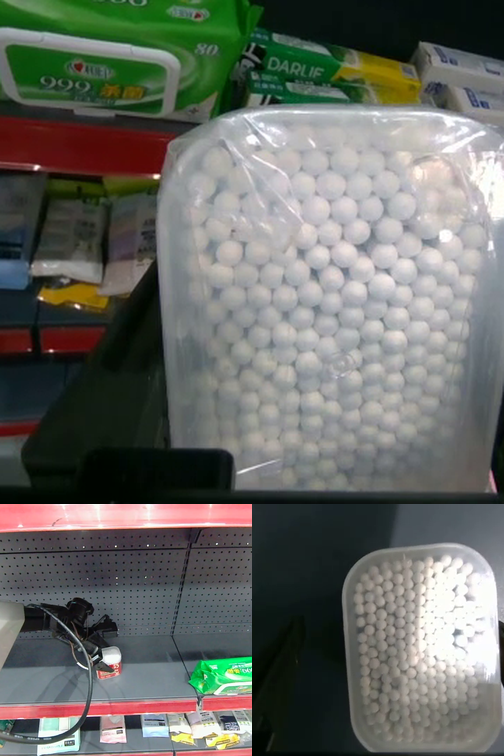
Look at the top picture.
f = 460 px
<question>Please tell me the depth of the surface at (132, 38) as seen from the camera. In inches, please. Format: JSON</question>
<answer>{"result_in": 11.6}</answer>
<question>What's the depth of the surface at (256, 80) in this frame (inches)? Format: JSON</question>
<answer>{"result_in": 14.4}</answer>
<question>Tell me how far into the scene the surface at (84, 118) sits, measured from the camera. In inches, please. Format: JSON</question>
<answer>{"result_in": 14.2}</answer>
